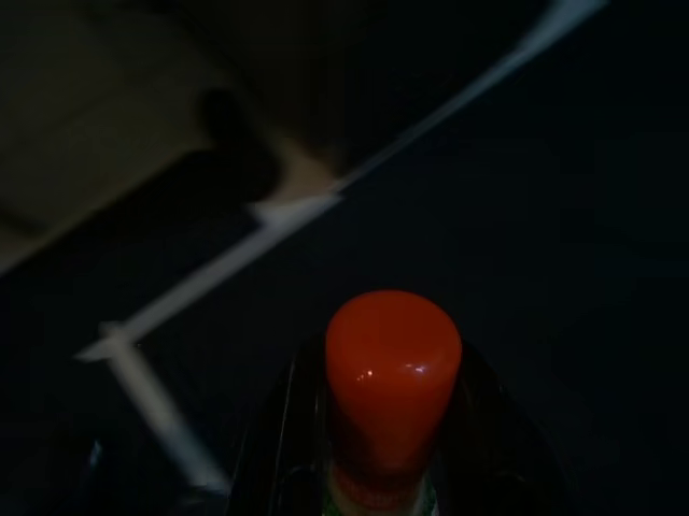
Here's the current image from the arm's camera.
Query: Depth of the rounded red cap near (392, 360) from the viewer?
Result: Roughly 7.0 cm.
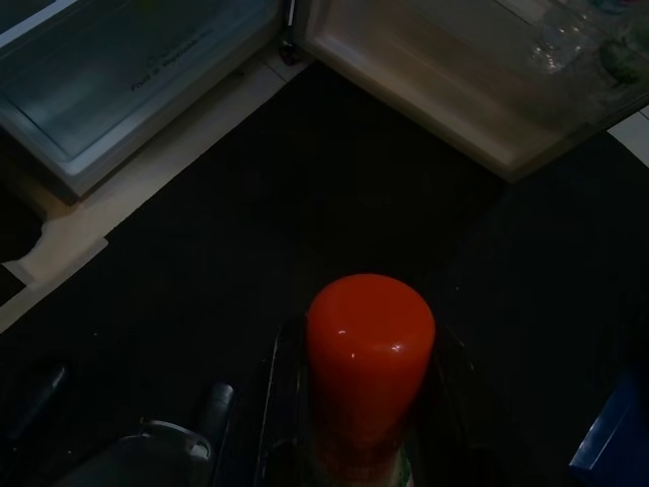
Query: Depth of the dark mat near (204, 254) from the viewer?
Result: Roughly 61.4 cm.
